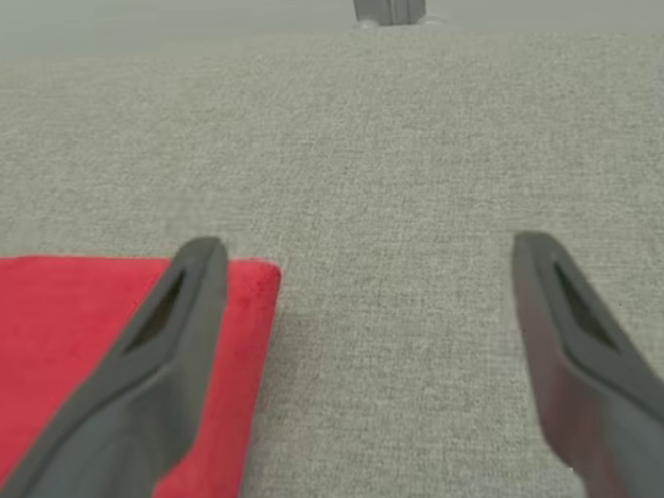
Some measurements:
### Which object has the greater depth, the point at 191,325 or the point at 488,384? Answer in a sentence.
Of the two, the point at 191,325 and the point at 488,384, the farther is the point at 488,384.

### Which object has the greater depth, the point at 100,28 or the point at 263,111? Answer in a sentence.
Of the two, the point at 100,28 and the point at 263,111, the farther is the point at 100,28.

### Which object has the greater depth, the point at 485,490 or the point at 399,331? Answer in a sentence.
Of the two, the point at 485,490 and the point at 399,331, the farther is the point at 399,331.

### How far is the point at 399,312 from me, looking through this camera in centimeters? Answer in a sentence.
The range from the camera to the point at 399,312 is 24.1 centimetres.

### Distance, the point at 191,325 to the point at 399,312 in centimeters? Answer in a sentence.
A straight line from the point at 191,325 to the point at 399,312 would be 15.8 centimetres long.

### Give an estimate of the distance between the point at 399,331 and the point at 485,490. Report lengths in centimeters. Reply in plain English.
Straight-line distance, the point at 399,331 to the point at 485,490: 5.9 centimetres.

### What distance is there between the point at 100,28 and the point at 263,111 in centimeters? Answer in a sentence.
A string stretched from the point at 100,28 to the point at 263,111 would measure 54.3 centimetres.

